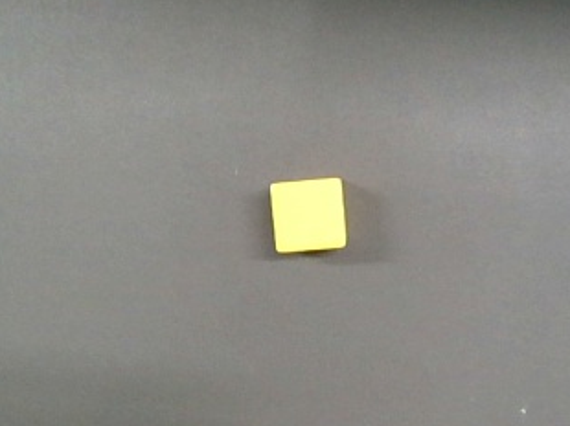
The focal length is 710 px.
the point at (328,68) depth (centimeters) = 55.6
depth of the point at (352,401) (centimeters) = 56.1
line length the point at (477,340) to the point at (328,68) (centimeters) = 24.2
